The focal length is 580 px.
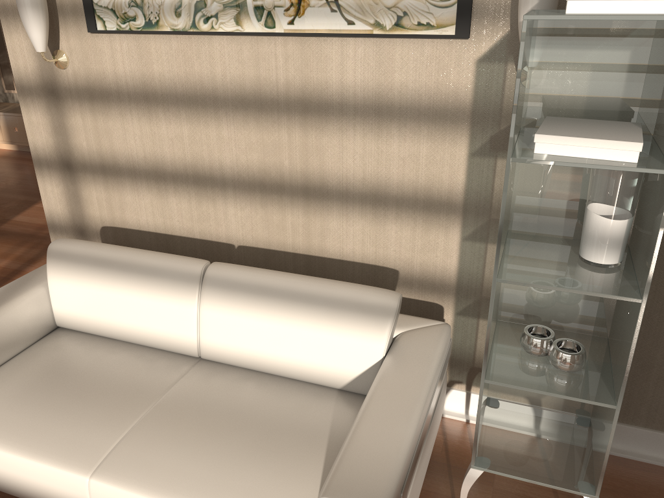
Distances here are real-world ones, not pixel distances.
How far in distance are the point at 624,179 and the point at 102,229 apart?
89.5 inches

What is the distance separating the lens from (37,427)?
6.00 feet

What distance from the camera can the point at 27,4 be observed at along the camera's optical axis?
2.24 metres

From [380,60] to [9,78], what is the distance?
6.48m

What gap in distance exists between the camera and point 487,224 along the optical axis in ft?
6.87

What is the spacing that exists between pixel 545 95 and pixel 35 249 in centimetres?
368

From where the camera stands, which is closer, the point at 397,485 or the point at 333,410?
the point at 397,485

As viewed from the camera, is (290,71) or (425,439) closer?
(425,439)

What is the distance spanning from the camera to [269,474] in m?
1.64

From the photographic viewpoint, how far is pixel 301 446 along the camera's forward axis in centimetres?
173

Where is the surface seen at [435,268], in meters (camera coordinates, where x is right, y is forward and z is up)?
(0.40, 2.23, -0.07)

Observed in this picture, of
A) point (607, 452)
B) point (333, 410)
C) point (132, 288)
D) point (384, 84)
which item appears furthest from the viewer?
point (132, 288)

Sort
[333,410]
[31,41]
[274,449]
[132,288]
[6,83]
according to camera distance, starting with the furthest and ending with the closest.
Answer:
[6,83]
[31,41]
[132,288]
[333,410]
[274,449]

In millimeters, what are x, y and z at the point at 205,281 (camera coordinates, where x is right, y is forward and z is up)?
(-461, 2090, -117)

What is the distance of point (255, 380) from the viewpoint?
6.67 feet

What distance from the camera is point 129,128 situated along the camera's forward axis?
2481 mm

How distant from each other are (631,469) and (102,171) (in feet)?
8.25

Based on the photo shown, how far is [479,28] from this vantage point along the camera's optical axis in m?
1.85

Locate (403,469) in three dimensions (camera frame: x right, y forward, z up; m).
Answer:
(0.18, 1.43, -0.55)

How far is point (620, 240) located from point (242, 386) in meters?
1.28

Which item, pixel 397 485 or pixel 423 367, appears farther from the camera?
pixel 423 367

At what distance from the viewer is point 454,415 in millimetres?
2422

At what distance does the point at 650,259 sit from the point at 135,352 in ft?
5.78
